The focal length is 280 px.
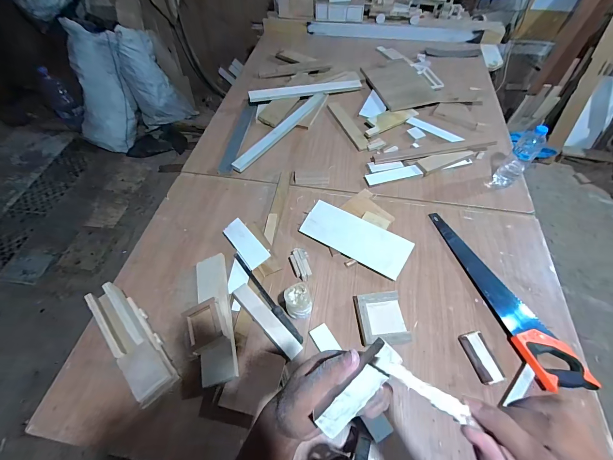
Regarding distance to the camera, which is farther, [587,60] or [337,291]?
[587,60]

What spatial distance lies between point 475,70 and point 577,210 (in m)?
1.293

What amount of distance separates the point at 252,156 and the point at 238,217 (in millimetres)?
272

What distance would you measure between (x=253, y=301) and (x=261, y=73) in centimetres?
115.7

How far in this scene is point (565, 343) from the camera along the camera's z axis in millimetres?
671

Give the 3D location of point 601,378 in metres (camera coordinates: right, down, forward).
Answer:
(1.387, 0.699, 1.323)

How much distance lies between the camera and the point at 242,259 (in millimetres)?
797

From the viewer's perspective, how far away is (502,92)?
2246 mm

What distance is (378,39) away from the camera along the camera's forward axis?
5.422ft

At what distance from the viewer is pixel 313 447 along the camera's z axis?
58.5cm

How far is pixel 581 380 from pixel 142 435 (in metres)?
0.950

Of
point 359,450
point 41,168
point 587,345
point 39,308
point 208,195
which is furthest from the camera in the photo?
point 41,168

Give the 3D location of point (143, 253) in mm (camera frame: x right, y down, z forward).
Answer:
(-489, 69, 843)

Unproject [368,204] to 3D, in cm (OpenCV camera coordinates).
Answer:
(19.7, -8.1, 89.7)

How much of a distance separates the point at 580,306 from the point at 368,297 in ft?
4.914

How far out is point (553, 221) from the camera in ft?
5.916

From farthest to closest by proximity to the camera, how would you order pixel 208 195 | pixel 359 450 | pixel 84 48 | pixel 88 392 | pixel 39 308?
pixel 84 48
pixel 39 308
pixel 208 195
pixel 88 392
pixel 359 450

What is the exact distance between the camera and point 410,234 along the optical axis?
868mm

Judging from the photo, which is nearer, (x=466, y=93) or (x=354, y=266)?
(x=354, y=266)

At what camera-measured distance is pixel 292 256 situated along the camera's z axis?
80.1 cm

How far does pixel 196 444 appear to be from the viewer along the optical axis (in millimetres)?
595

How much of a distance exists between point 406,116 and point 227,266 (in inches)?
37.49
